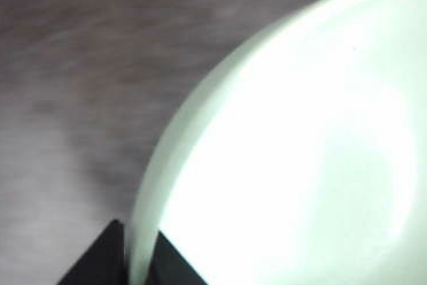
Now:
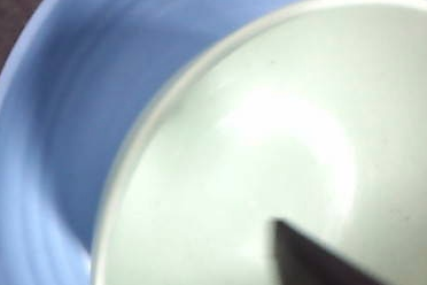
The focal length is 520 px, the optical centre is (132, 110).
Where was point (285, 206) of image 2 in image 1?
out of view
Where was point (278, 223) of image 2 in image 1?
on the gripper
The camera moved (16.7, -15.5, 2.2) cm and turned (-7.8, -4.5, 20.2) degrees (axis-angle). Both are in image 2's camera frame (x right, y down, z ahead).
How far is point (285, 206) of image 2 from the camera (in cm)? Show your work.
In image 1: out of view, so can't triangulate
Depth by eye ≈ 18.2 cm
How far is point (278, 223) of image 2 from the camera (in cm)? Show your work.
In image 1: it moves with the camera, so can't triangulate
Depth by eye ≈ 12.0 cm
